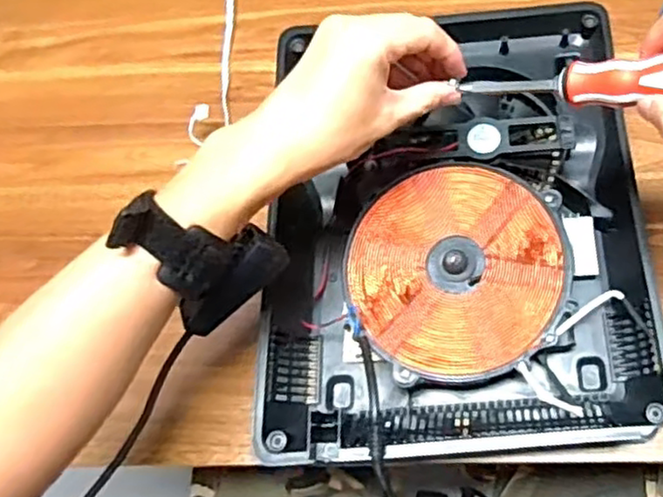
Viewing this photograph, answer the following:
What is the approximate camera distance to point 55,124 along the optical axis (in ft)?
2.20

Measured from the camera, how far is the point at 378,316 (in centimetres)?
46.8

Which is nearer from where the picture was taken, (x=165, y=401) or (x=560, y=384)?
(x=560, y=384)

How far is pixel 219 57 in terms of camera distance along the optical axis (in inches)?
25.38

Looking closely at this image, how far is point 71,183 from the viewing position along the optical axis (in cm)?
64.7

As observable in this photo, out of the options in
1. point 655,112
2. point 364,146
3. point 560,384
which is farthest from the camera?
point 560,384

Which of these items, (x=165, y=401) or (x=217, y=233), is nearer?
(x=217, y=233)

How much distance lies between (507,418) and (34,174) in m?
0.46

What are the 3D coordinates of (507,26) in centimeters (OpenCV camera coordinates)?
(14.8, -18.7, 53.8)

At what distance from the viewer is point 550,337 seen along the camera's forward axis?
17.26 inches

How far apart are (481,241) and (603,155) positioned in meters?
0.13

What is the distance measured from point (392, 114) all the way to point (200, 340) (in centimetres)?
23.9

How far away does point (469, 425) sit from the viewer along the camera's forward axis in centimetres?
46.9

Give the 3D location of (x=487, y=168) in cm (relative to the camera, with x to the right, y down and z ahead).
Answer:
(11.7, -6.0, 48.8)

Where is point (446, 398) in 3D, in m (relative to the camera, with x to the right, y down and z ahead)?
(0.083, 0.106, 0.473)

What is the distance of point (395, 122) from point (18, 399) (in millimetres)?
236

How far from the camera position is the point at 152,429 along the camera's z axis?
0.53 m

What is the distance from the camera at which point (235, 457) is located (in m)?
0.52

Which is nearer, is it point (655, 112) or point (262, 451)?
point (655, 112)

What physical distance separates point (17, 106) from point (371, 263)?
39.2 cm

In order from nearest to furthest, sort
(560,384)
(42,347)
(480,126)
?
(42,347) < (560,384) < (480,126)

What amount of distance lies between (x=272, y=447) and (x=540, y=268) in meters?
0.21

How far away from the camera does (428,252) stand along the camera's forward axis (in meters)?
0.47
